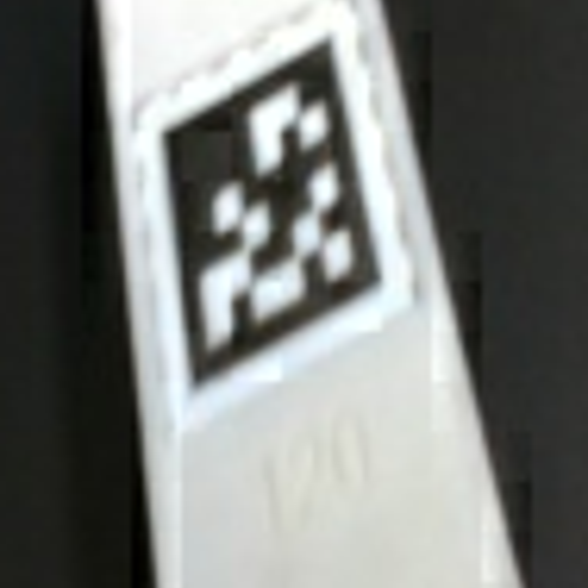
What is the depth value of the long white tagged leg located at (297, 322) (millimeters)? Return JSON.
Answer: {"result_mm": 96}
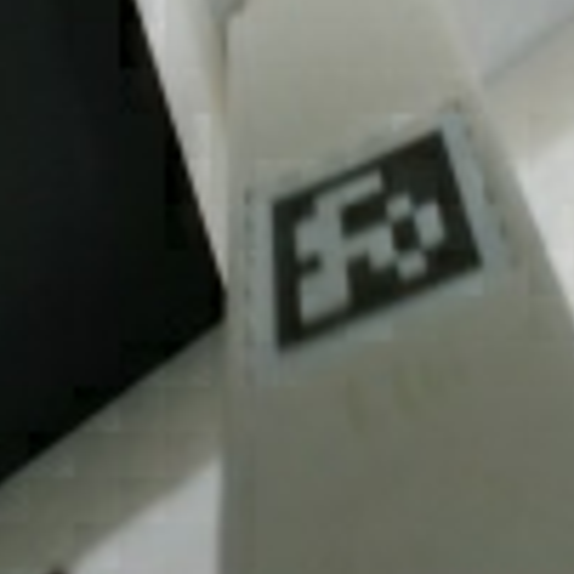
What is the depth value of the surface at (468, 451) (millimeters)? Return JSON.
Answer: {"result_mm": 72}
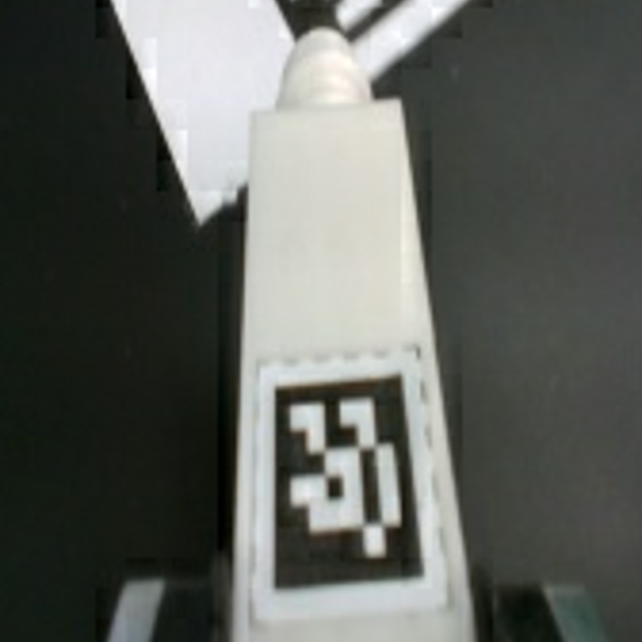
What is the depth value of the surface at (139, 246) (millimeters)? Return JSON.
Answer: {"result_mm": 191}
